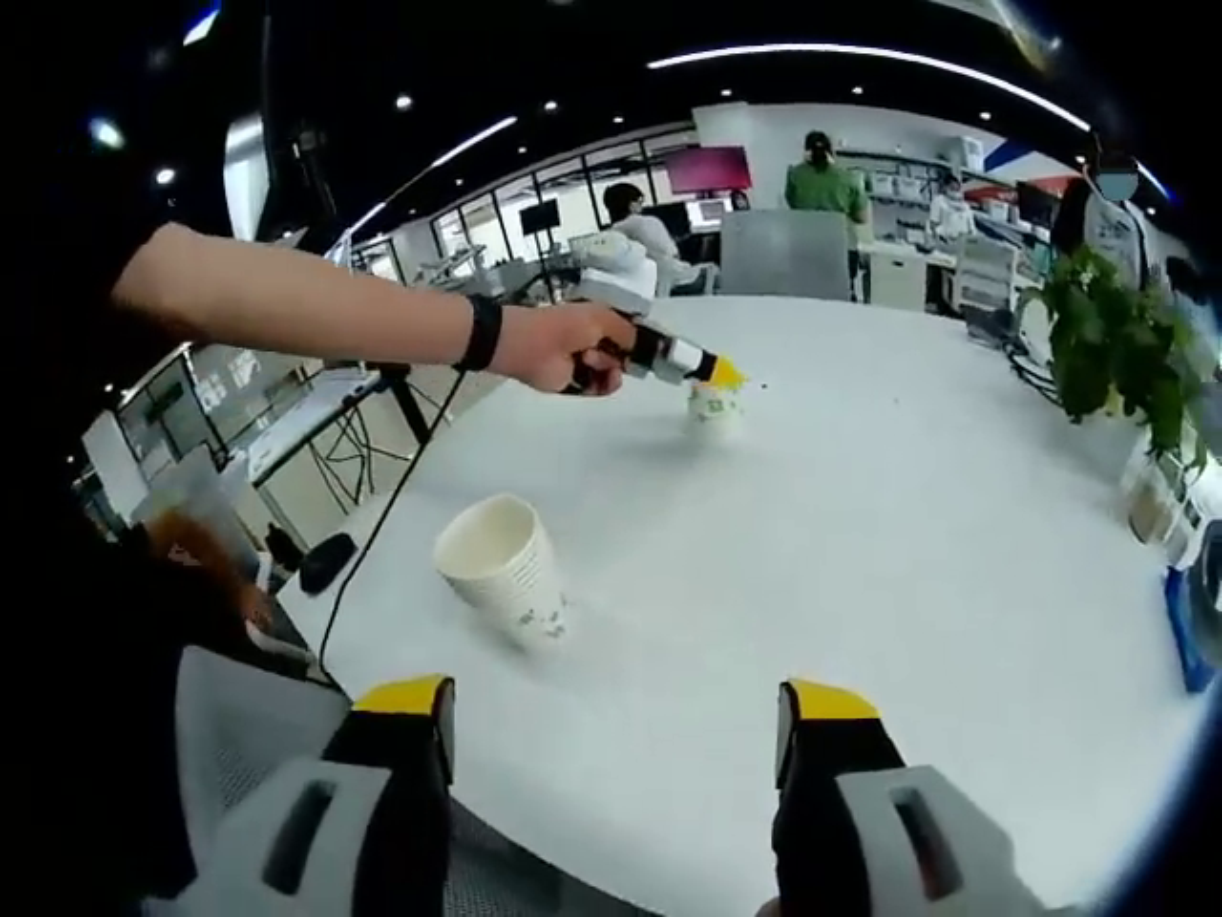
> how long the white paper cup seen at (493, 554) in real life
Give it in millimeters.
Around 110 mm
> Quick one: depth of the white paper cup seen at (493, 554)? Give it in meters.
Around 0.280 m
